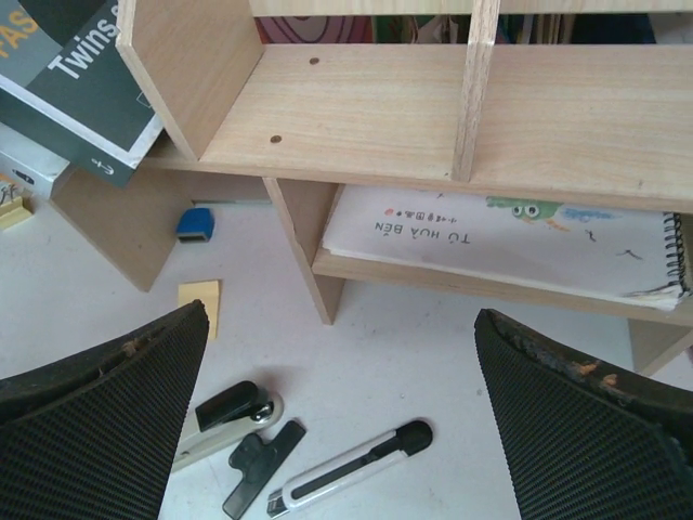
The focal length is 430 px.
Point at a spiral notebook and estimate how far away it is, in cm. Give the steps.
Position in the image: (614, 255)
Opposite edges: (337, 206), (683, 264)
Size in the image = √((683 - 337)² + (264 - 206)²) = 351 px
Physical size ≈ 28.3 cm
Distance from the camera = focal length · physical size / size in the image = 430 · 28.3 / 351 = 34.7 cm
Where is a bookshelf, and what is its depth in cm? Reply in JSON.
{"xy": [580, 124], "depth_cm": 27.0}
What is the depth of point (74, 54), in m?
0.258
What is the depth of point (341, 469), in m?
0.398
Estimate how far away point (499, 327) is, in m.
0.129
